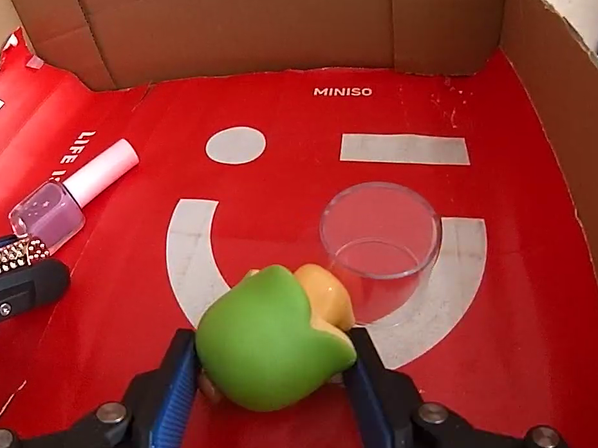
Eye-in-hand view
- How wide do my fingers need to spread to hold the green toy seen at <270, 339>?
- About 1.8 in
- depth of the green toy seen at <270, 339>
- About 3.8 in
